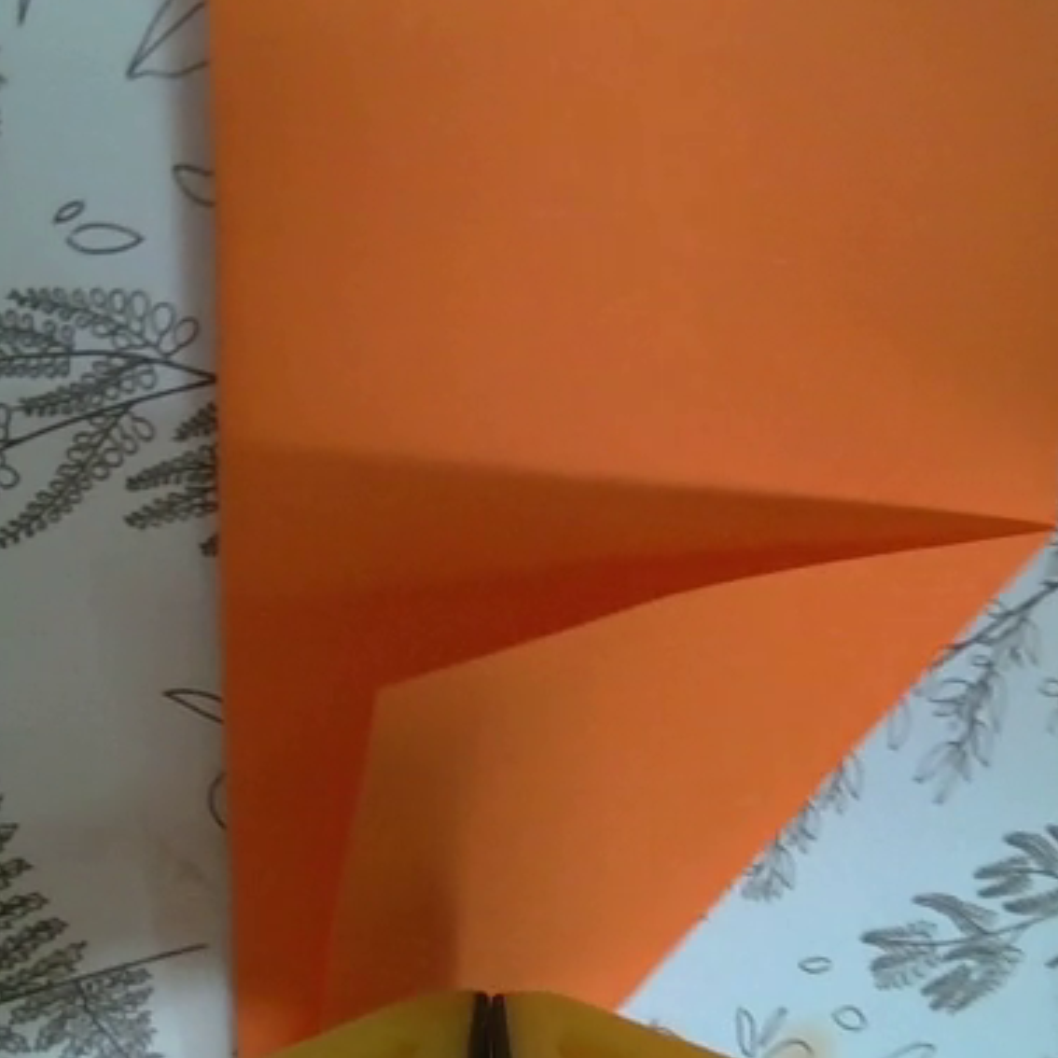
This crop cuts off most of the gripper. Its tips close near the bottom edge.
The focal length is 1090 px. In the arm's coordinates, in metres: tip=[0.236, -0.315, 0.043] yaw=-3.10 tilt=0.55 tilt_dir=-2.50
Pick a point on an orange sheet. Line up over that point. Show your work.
Orange sheet: at (650, 295)
Spot straight below the gripper: (386, 934)
Offset right in the image ≈ 0.030 m
Offset up in the image ≈ 0.067 m
Image right, in the arm's axes = (cos(yaw), sin(yaw)) = (cos(-3.10), sin(-3.10)) = (-0.999, -0.042)
Image up, in the arm's axes = (-sin(yaw), cos(yaw)) = (0.042, -0.999)
Move = offset right × image right + offset up × image up = 0.030 × (-0.999, -0.042) + 0.067 × (0.042, -0.999) = (-0.027, -0.068) m
Target = tip + move = (0.236, -0.315) + (-0.027, -0.068) = (0.209, -0.383) m
Distance to move = √((-0.027)² + (-0.068)²) = 0.073 m
Lined up already (within 0.02 m)? 0.073 ≥ 0.02, so no
